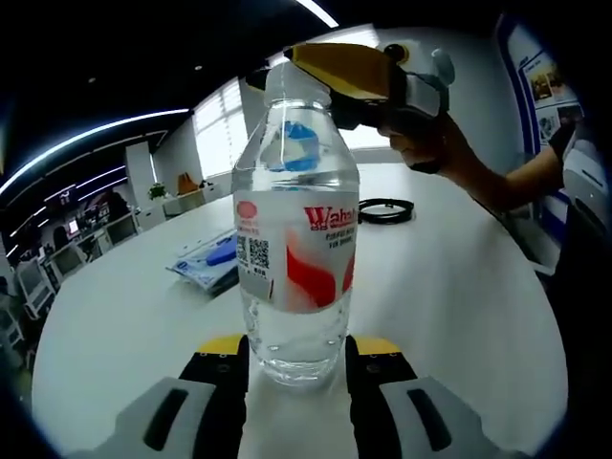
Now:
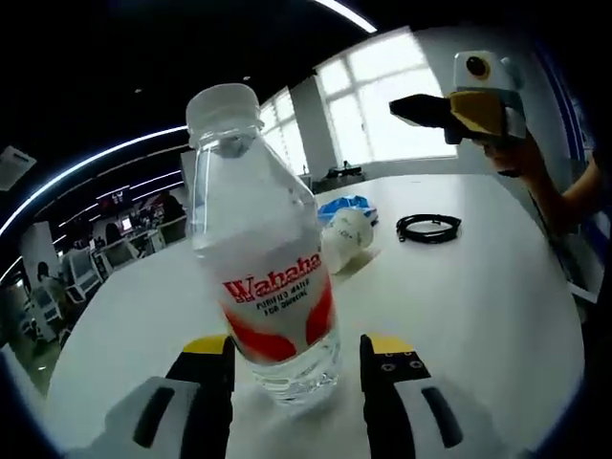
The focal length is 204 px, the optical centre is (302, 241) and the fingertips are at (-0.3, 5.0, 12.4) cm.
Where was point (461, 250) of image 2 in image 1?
[416, 230]
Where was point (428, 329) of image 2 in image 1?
[395, 310]
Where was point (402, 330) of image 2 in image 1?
[371, 316]
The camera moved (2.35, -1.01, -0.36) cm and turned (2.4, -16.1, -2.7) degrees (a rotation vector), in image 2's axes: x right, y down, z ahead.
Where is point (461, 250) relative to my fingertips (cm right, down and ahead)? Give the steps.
In image 1: (416, 230)
Lens distortion: too large to triangulate
Depth: about 23.7 cm
Right of the camera: about 23.9 cm
Down from the camera: about 1.2 cm
Offset = (right, down, depth) - fingertips = (23.9, 1.2, 23.7) - (-0.3, 5.0, 12.4) = (24.2, -3.8, 11.3) cm
If I closed now, would that point be between the fingertips? no
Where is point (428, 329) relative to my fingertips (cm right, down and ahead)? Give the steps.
In image 1: (395, 310)
Lens distortion: too large to triangulate
Depth: about 13.9 cm
Right of the camera: about 10.9 cm
Down from the camera: about 7.6 cm
Offset = (right, down, depth) - fingertips = (10.9, 7.6, 13.9) - (-0.3, 5.0, 12.4) = (11.2, 2.6, 1.5) cm
If I closed now, would that point be between the fingertips? no
